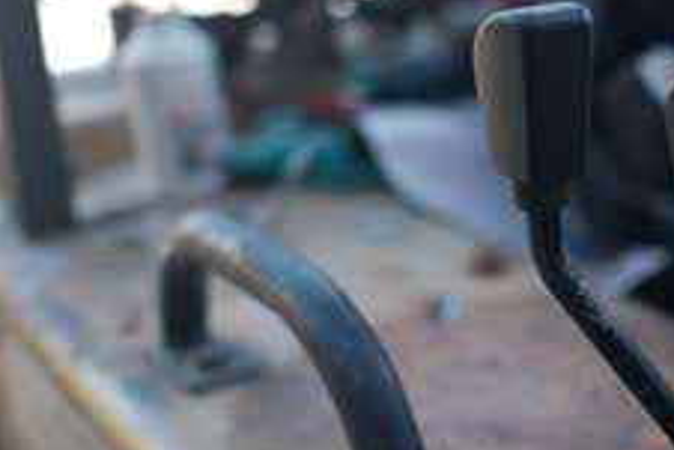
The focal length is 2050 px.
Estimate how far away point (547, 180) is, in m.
1.10
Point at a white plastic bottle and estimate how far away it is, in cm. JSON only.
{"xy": [174, 105], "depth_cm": 193.7}
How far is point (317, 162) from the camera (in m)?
1.93
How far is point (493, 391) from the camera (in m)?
1.43
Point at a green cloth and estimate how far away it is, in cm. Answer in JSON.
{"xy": [302, 153], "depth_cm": 193.7}
